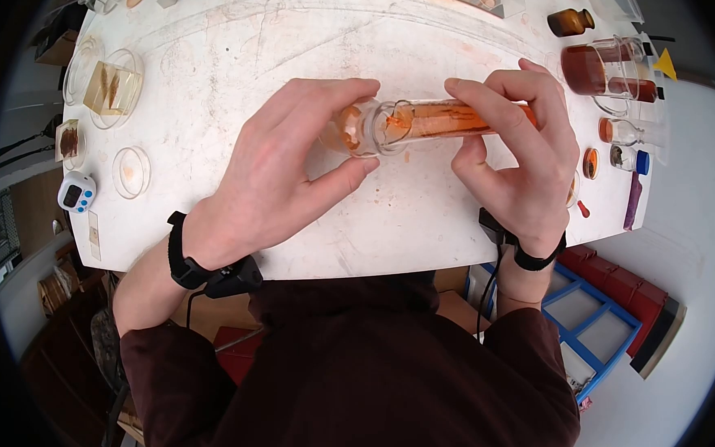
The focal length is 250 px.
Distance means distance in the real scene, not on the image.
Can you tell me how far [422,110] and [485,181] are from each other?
0.07 metres

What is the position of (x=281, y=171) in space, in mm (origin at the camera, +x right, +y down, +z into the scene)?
(-47, -32, 147)

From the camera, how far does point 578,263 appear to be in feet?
3.11

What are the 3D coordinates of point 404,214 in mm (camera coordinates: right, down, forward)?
(52, -9, 271)

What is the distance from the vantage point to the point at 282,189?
157 mm

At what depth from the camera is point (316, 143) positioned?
0.756 feet

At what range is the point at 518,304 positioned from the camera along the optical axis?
1.026 feet

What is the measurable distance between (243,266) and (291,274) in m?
0.06

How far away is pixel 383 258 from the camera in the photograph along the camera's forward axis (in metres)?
0.29

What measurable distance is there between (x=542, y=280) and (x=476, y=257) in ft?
0.33

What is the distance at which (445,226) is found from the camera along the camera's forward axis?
286 millimetres

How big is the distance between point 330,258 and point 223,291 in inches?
4.90

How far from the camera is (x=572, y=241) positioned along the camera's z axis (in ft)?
1.18

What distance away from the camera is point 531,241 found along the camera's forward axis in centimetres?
17.9

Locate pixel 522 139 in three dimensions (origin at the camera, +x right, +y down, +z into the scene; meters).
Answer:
(0.092, -0.046, 0.112)

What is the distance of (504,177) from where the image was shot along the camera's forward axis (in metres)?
0.15
